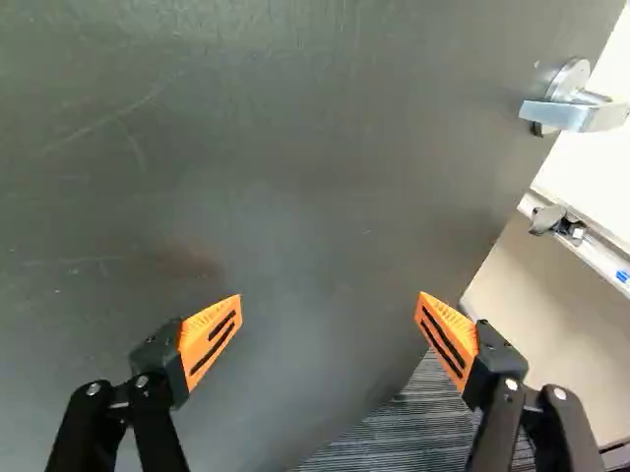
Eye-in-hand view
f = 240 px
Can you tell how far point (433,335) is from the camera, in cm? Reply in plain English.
The depth of point (433,335) is 15.8 centimeters.

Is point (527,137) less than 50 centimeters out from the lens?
Yes.

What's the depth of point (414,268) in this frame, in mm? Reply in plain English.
From the lens, point (414,268) is about 343 millimeters away.

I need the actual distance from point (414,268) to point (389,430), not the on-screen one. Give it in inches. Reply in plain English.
The vector from point (414,268) to point (389,430) has a length of 31.8 inches.

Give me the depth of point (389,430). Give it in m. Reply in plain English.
The camera is separated from point (389,430) by 0.838 meters.

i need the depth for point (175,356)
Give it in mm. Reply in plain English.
The depth of point (175,356) is 114 millimeters.

